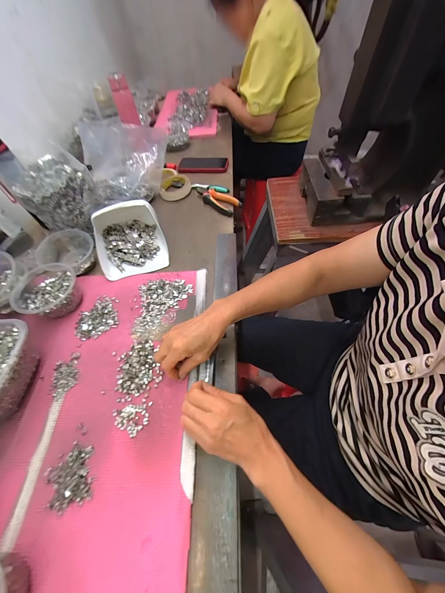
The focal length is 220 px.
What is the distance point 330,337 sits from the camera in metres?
0.524

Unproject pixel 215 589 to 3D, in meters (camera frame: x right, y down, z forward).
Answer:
(-0.008, 0.334, 0.253)

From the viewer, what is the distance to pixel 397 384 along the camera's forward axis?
0.868ft

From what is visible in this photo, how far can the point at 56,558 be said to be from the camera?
0.267 metres

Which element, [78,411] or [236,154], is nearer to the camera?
[78,411]

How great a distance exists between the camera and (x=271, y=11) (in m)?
0.855

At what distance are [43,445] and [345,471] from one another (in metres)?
0.512

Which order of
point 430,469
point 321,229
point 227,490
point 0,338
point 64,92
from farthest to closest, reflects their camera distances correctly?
point 64,92, point 321,229, point 0,338, point 227,490, point 430,469

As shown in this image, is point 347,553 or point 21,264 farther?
point 21,264

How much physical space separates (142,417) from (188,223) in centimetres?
46.0

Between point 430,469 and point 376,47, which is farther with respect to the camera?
point 376,47

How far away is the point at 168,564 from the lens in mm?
260

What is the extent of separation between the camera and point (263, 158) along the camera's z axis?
1.159 m

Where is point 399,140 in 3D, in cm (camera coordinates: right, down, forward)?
(37.5, -32.9, 47.1)

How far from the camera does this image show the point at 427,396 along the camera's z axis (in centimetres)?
21.5

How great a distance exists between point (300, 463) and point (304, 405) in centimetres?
11.2

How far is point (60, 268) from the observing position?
0.467 m

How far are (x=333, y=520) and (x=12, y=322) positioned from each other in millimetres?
527

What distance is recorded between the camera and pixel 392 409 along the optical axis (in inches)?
10.14

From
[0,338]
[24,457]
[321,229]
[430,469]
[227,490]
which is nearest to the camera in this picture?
[430,469]

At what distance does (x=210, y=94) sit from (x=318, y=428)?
145.3 centimetres

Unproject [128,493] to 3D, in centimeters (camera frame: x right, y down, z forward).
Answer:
(-12.6, 26.5, 29.9)

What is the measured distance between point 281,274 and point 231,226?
0.828 feet
